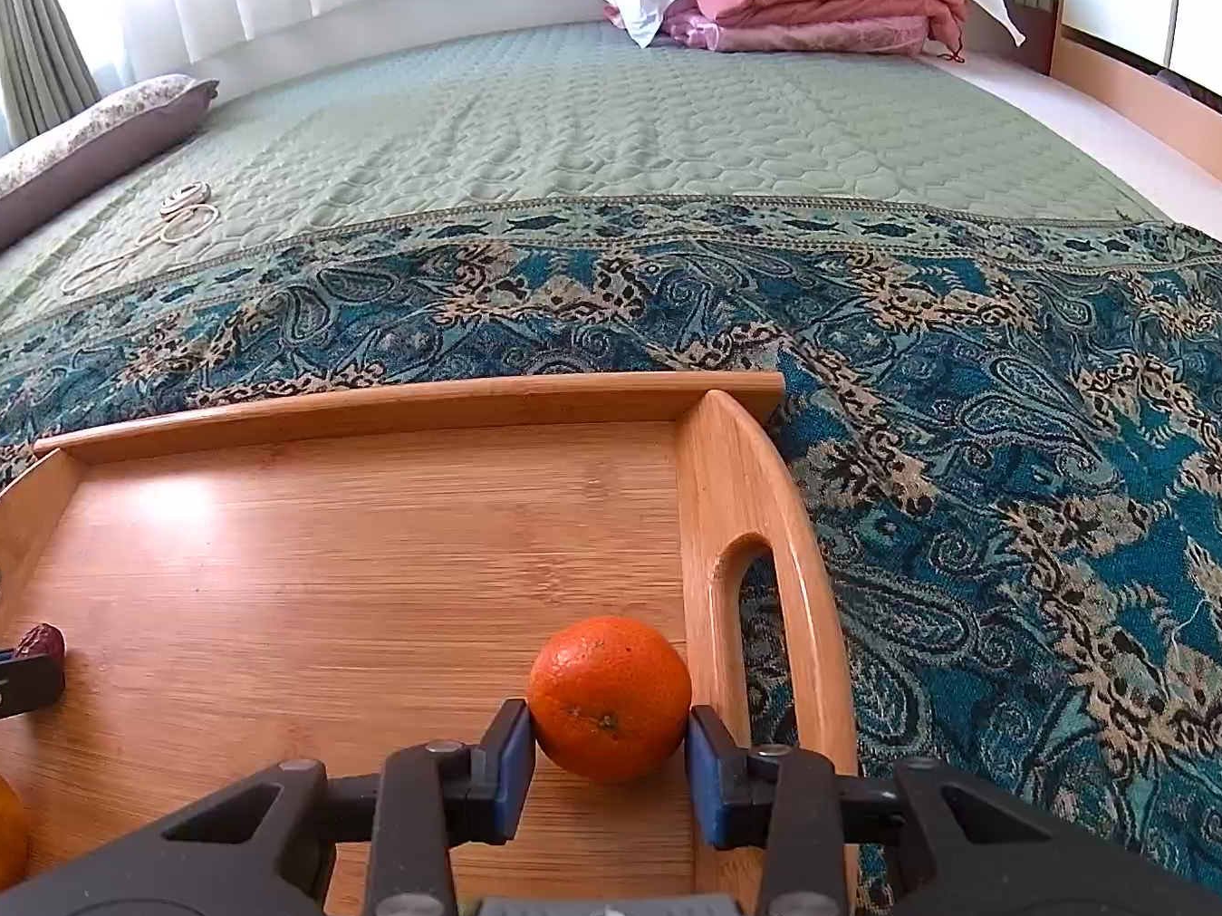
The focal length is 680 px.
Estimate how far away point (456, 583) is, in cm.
21.7
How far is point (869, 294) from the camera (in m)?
0.33
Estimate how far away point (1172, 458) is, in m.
0.24
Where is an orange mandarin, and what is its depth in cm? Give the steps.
Pixel: (608, 696)
Edge pixels: (589, 780), (624, 617)
Size in pixels = √((624 − 589)² + (780 − 617)²) = 167 px
Real size ≈ 3.6 cm
Distance = focal length × real size ÷ size in pixels = 680 × 3.6 ÷ 167 = 14.7 cm
